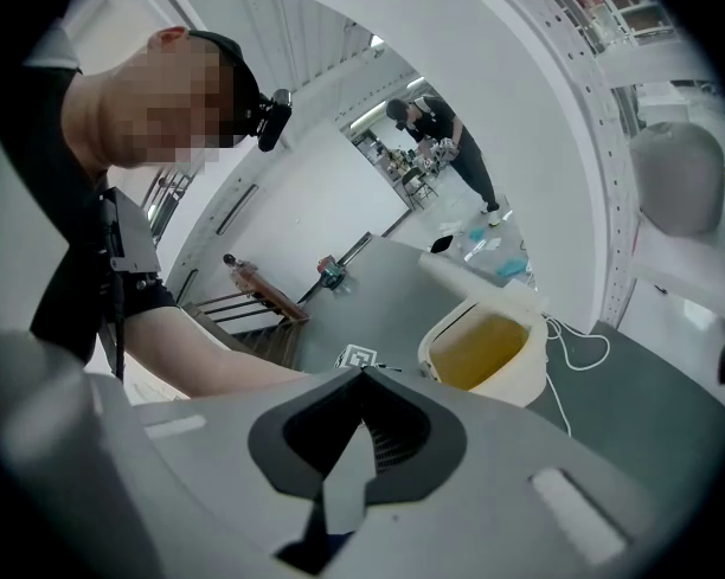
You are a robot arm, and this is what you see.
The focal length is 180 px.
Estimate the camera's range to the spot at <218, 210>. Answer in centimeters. 274.1 centimeters
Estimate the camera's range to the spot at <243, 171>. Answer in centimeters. 222.7 centimeters
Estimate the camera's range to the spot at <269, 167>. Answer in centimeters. 291.5 centimeters
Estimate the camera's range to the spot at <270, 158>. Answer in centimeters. 281.5 centimeters
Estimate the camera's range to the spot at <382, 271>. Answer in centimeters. 205.3 centimeters
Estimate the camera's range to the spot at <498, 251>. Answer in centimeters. 128.1 centimeters
